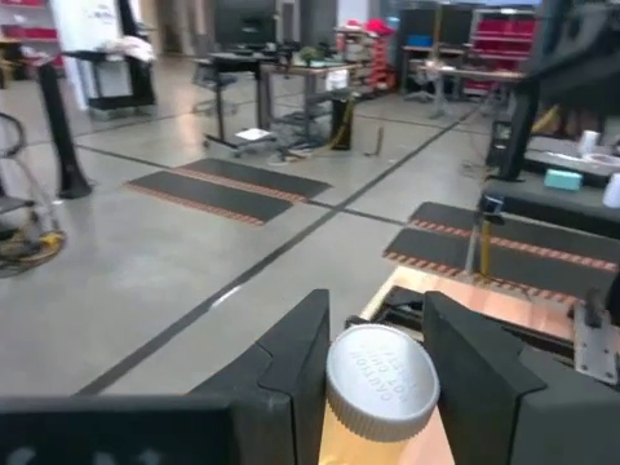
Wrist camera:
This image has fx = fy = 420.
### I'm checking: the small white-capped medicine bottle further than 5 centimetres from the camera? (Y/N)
Y.

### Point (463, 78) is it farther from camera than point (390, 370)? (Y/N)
Y.

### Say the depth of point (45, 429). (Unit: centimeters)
4 centimetres.

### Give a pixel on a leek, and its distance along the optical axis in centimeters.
Not visible.

